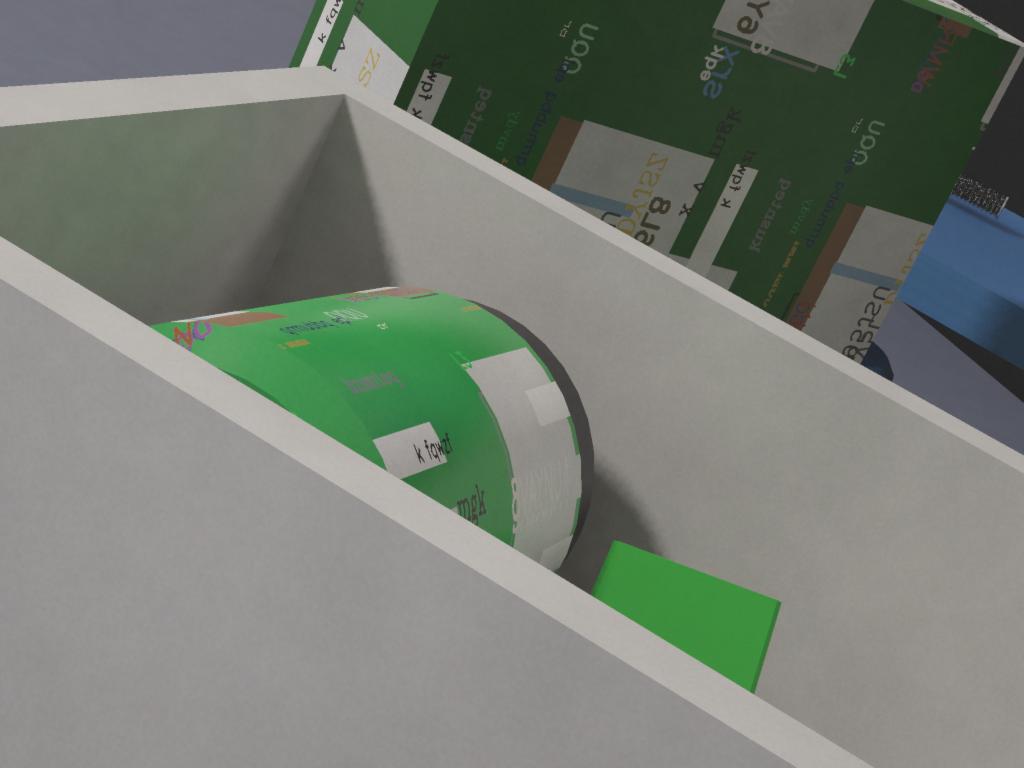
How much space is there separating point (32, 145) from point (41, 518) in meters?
0.093

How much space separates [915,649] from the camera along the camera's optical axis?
1.525ft

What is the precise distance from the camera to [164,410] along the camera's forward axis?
0.305 m

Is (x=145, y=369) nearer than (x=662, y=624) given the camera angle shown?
Yes

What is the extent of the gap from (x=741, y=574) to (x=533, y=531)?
73 mm

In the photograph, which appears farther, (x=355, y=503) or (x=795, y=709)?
(x=795, y=709)

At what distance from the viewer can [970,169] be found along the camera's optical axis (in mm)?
4420

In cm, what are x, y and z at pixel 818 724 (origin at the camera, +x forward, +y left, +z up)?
(47.6, -6.6, -7.4)

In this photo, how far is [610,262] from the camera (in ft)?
1.562

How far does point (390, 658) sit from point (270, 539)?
0.023 m

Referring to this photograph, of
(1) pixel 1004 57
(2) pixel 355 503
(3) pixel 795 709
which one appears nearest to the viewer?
(2) pixel 355 503

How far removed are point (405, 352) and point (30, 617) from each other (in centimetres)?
10.0

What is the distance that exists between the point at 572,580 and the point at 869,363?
344mm

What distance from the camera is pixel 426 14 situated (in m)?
0.524

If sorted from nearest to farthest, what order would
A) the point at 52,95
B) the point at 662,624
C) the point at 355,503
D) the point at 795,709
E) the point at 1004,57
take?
the point at 355,503
the point at 52,95
the point at 662,624
the point at 795,709
the point at 1004,57

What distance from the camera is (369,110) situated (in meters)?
0.491

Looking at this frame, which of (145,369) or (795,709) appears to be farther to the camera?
(795,709)

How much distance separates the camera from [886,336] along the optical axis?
13.723 ft

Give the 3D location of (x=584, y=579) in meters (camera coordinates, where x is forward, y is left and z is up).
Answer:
(0.491, -0.016, -0.044)

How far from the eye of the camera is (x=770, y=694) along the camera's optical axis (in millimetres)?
479

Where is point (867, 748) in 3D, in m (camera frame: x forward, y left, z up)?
(0.472, -0.076, -0.078)

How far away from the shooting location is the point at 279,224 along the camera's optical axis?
19.62 inches

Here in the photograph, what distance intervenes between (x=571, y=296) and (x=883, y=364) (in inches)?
14.16
